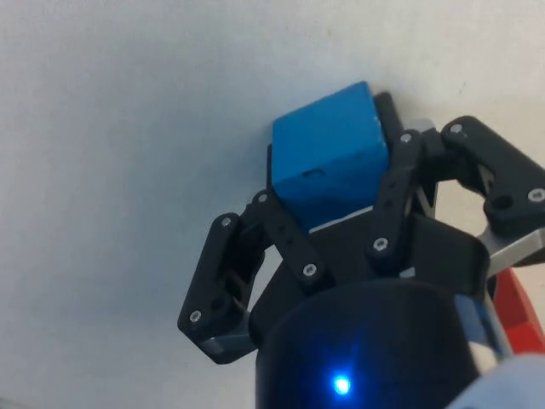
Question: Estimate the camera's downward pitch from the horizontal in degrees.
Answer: Approx. 49 deg

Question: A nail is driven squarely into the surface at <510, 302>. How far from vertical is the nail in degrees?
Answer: Approx. 85 deg

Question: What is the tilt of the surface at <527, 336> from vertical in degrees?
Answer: Approx. 84 deg

